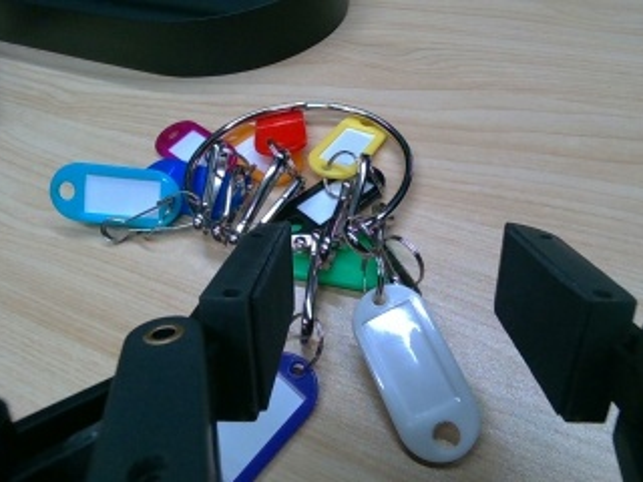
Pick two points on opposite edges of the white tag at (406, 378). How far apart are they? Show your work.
Real size ≈ 2.1 cm
Edge pixels: (381, 391), (451, 356)
Apparent size = √((451 − 381)² + (391 − 356)²) = 78 px
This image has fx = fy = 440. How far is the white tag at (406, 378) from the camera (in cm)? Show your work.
Distance from the camera = focal length × real size ÷ apparent size = 440 × 2.1 ÷ 78 = 11.8 cm
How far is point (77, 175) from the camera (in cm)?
16.0
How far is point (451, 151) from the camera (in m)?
0.183
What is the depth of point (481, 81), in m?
0.213
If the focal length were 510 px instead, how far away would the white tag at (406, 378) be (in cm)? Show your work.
Distance from the camera = focal length × real size ÷ apparent size = 510 × 2.1 ÷ 78 = 13.7 cm
